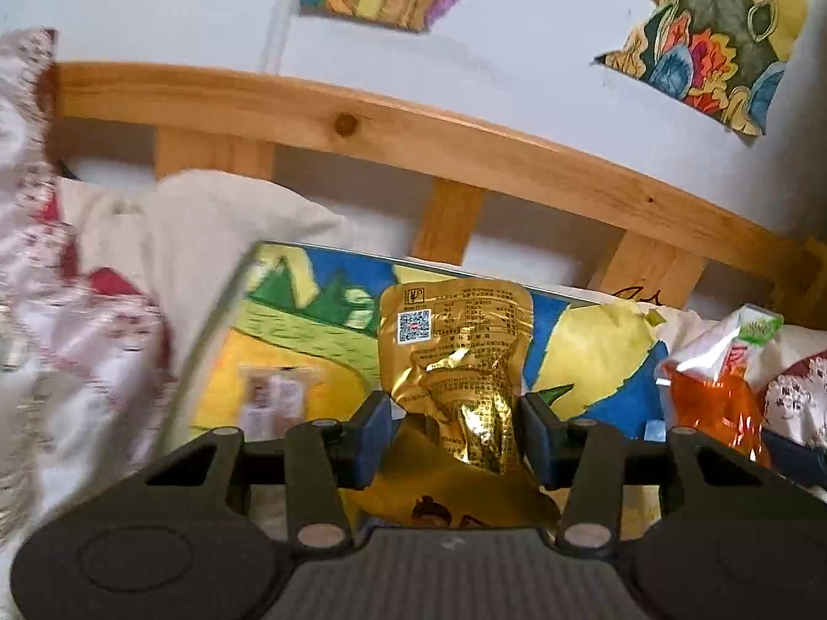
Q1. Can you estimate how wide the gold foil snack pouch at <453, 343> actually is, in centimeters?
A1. About 5.0 centimeters.

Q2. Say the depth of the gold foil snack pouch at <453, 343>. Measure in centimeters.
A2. The camera is 16.1 centimeters from the gold foil snack pouch at <453, 343>.

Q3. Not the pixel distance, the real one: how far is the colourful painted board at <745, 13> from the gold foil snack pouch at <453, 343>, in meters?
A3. About 0.504 meters.

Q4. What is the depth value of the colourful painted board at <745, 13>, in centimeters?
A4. I'd say 35.6 centimeters.

